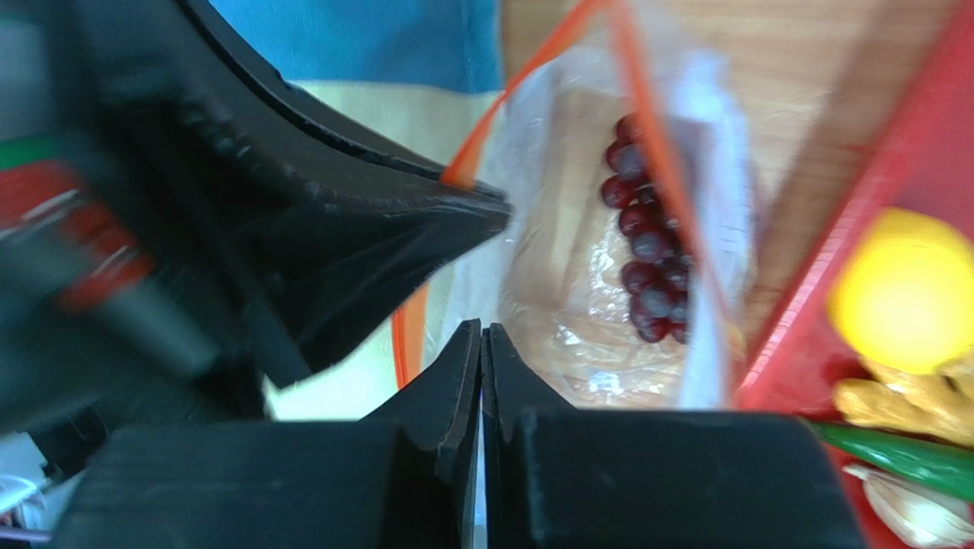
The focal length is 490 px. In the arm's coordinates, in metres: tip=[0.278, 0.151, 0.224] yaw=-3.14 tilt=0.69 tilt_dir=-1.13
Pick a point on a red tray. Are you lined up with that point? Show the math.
Red tray: at (918, 174)
Where the gripper would land if lowered vertically: (583, 220)
Error right in the picture ≈ 0.184 m
Error up in the picture ≈ 0.036 m
Picture right, in the arm's axes = (cos(yaw), sin(yaw)) = (cos(-3.14), sin(-3.14)) = (-1.000, -0.002)
Picture up, in the arm's axes = (-sin(yaw), cos(yaw)) = (0.002, -1.000)
Move = error right * picture right + error up * picture up = 0.184 * (-1.000, -0.002) + 0.036 * (0.002, -1.000) = (-0.184, -0.036) m
Target = tip + move = (0.278, 0.151) + (-0.184, -0.036) = (0.094, 0.115) m
Distance to move = sqrt((-0.184)^2 + (-0.036)^2) = 0.187 m
Lined up (within 0.02 m)? 0.187 >= 0.02, so no
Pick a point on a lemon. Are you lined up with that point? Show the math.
Lemon: at (901, 300)
Where the gripper would land if lowered vertically: (583, 220)
Error right in the picture ≈ 0.164 m
Error up in the picture ≈ -0.021 m
Picture right, in the arm's axes = (cos(yaw), sin(yaw)) = (cos(-3.14), sin(-3.14)) = (-1.000, -0.002)
Picture up, in the arm's axes = (-sin(yaw), cos(yaw)) = (0.002, -1.000)
Move = error right * picture right + error up * picture up = 0.164 * (-1.000, -0.002) + (-0.021) * (0.002, -1.000) = (-0.164, 0.021) m
Target = tip + move = (0.278, 0.151) + (-0.164, 0.021) = (0.114, 0.172) m
Distance to move = sqrt((-0.164)^2 + 0.021^2) = 0.165 m
Lined up (within 0.02 m)? 0.165 >= 0.02, so no
